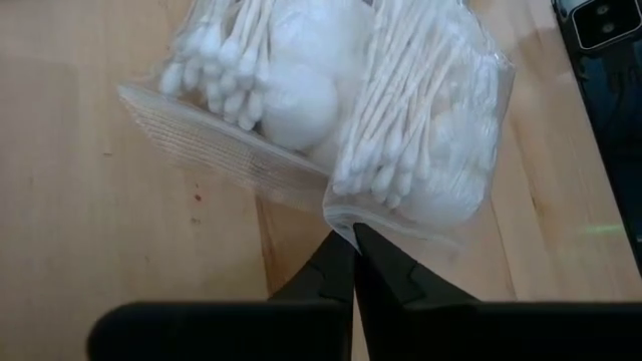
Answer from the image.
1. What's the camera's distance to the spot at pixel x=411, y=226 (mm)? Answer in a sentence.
The spot at pixel x=411, y=226 sits 123 millimetres from the camera.
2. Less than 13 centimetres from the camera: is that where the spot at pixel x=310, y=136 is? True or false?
True
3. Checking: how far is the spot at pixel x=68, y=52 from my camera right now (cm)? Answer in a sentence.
Measured from the camera, the spot at pixel x=68, y=52 is 9.0 centimetres away.
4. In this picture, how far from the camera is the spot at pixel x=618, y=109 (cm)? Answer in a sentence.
The camera is separated from the spot at pixel x=618, y=109 by 30.0 centimetres.
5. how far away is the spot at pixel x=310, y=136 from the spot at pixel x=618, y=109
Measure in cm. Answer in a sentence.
The distance of the spot at pixel x=618, y=109 from the spot at pixel x=310, y=136 is about 34.5 centimetres.
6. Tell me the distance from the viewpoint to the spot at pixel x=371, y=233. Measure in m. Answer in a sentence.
The z-distance from the camera to the spot at pixel x=371, y=233 is 0.094 metres.
